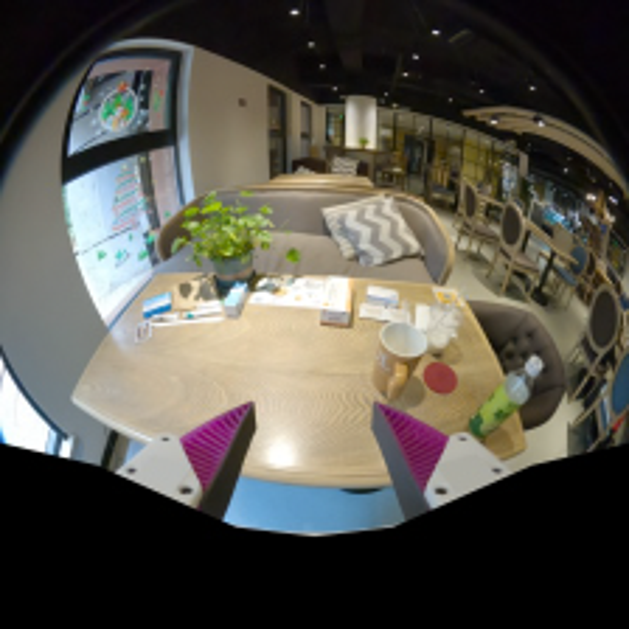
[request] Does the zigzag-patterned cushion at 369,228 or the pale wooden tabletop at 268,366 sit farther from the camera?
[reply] The zigzag-patterned cushion
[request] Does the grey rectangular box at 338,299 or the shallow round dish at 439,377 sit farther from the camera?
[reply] The grey rectangular box
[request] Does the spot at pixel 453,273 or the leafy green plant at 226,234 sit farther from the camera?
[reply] The spot at pixel 453,273
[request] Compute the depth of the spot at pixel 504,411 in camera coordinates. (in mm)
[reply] 297 mm
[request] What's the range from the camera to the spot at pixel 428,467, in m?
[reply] 0.075 m
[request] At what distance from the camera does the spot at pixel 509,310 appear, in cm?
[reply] 82.4 cm
